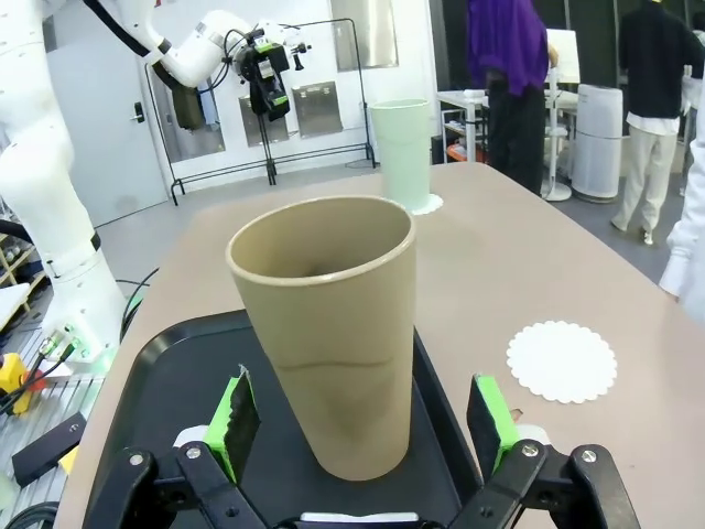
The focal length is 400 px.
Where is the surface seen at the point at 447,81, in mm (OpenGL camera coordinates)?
(957, 2099, -3900)

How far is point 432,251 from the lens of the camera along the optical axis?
0.475 m

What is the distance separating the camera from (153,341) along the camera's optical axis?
0.359 metres

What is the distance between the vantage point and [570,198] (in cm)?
265.3

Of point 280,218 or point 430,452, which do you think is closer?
point 280,218

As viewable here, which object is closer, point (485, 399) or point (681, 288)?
point (485, 399)

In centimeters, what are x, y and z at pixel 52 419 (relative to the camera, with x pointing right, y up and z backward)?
(-48.5, -22.7, -46.9)

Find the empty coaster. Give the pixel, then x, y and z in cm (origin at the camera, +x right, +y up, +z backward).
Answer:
(560, 360), at (16.4, -7.0, -29.3)

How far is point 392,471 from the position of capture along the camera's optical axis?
0.760 feet

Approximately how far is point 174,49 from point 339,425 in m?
0.773

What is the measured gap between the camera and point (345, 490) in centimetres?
22.2

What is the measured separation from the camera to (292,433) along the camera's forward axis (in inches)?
10.43

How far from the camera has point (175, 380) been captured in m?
0.323

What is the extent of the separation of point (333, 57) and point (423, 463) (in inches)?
154.68

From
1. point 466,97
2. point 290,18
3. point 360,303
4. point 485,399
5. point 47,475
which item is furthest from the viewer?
point 290,18

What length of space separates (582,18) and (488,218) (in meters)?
4.706

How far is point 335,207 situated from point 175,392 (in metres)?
0.224

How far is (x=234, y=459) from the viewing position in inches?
4.11
